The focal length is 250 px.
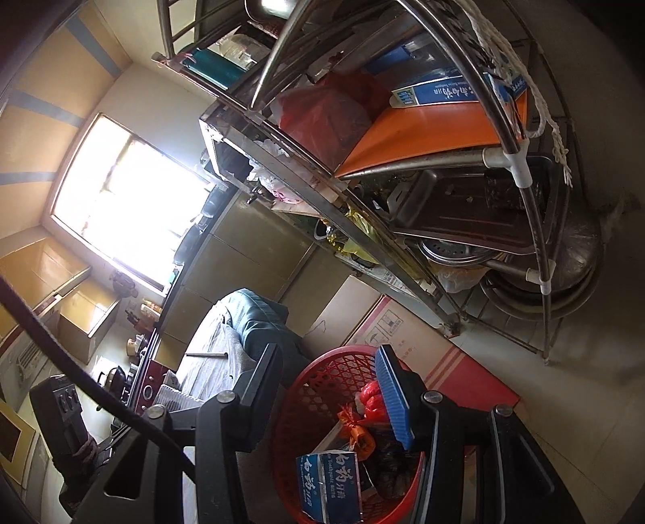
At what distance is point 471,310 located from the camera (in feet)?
2.224

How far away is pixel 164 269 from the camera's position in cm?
204.0

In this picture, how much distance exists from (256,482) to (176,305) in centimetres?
168.1

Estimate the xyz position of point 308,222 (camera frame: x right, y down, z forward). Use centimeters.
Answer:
(-8.6, -29.8, 117.4)

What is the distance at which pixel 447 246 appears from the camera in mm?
377

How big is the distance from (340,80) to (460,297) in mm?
692

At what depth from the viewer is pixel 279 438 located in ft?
0.987

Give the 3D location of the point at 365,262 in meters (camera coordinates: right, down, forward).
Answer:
(0.148, -0.082, 0.924)

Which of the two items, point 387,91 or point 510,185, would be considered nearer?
point 510,185

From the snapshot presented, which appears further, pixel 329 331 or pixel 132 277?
pixel 132 277

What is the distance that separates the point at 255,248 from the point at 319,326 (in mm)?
1220

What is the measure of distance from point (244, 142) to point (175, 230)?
80.87 inches

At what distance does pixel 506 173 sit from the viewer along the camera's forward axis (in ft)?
0.973

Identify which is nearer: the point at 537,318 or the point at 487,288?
the point at 537,318

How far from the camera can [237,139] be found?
0.357 meters

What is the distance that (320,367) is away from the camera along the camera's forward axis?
333 millimetres

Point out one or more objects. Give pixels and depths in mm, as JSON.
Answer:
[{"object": "toothpaste box", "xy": [329, 484], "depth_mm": 198}, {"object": "red wrapper", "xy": [371, 397], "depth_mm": 241}, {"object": "orange wrapper", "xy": [357, 433], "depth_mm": 233}]

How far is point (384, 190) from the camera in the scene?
0.673m
